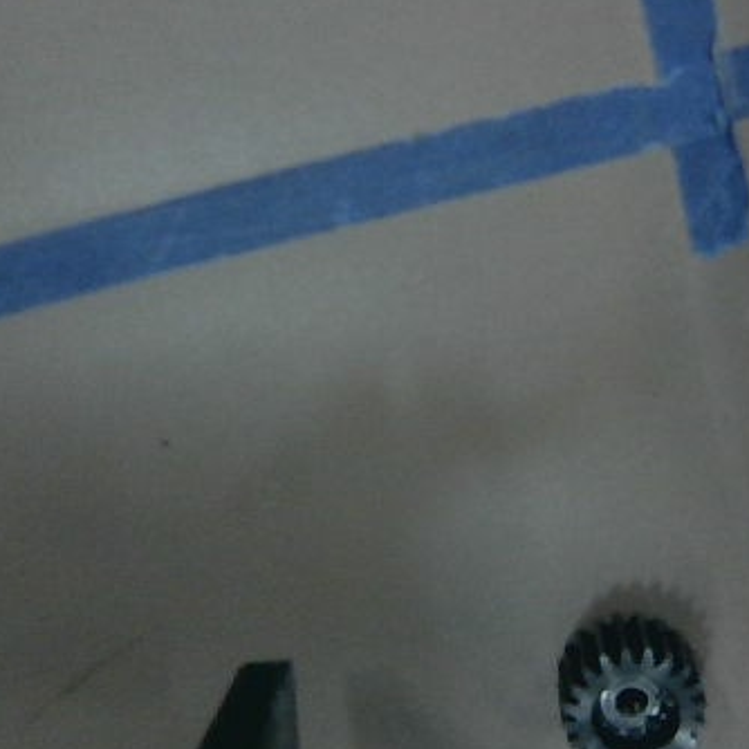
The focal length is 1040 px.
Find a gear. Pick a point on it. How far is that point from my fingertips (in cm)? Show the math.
Where the fingertips would meet: at (577, 688), depth ≈ 16.0 cm
Gear: at (633, 694), depth ≈ 16.0 cm
Ahead = object depth - fingertip depth = 16.0 - 16.0 = 0.0 cm
Right of the fingertips ≈ 0.9 cm
Down from the fingertips ≈ 0.1 cm
Total distance = √(ahead² + right² + down²) = √(0.0² + 0.9² + 0.1²) = 0.9 cm
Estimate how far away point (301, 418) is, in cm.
15.4
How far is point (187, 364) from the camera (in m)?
0.152
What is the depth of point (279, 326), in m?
0.151
